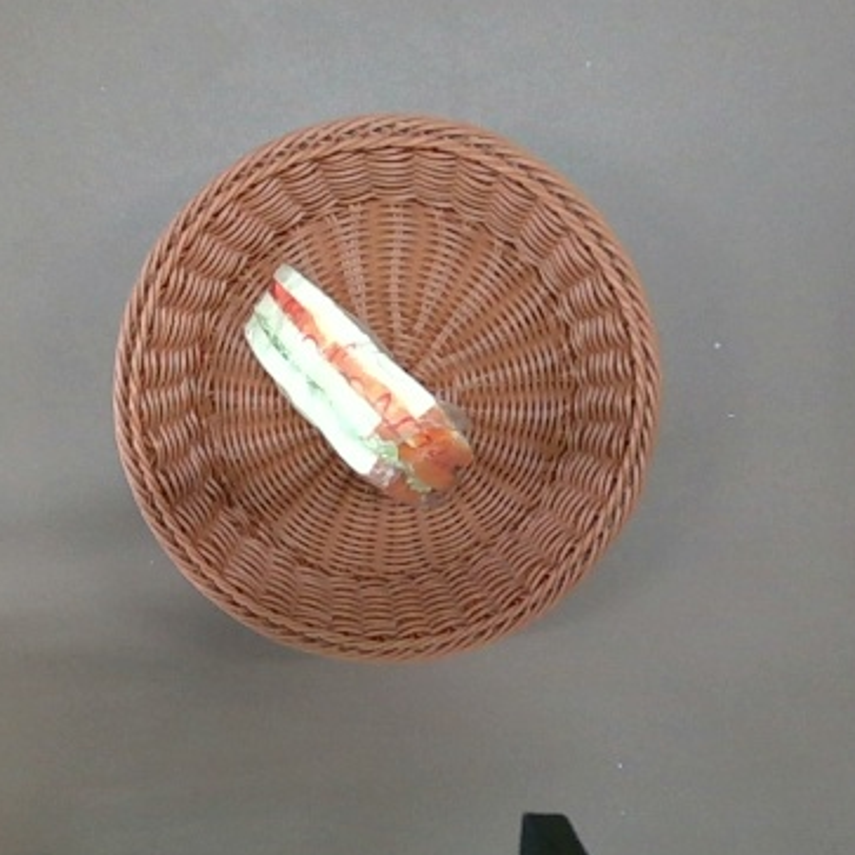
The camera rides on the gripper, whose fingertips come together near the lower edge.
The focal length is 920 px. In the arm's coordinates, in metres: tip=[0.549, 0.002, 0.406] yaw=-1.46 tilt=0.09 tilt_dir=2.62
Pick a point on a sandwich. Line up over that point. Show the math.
Sandwich: pixel (354, 387)
Going straight down, the gripper lands at: (336, 468)
Error right in the image ≈ 0.013 m
Error up in the image ≈ 0.055 m
Image right, in the arm's axes = (cos(yaw), sin(yaw)) = (cos(-1.46), sin(-1.46)) = (0.111, -0.994)
Image up, in the arm's axes = (-sin(yaw), cos(yaw)) = (0.994, 0.111)
Move = error right × image right + error up × image up = 0.013 × (0.111, -0.994) + 0.055 × (0.994, 0.111) = (0.056, -0.007) m
Target = tip + move = (0.549, 0.002) + (0.056, -0.007) = (0.605, -0.005) m
Distance to move = √(0.056² + (-0.007)²) = 0.056 m
Lined up before the move (within 0.02 m)? 0.056 ≥ 0.02, so no
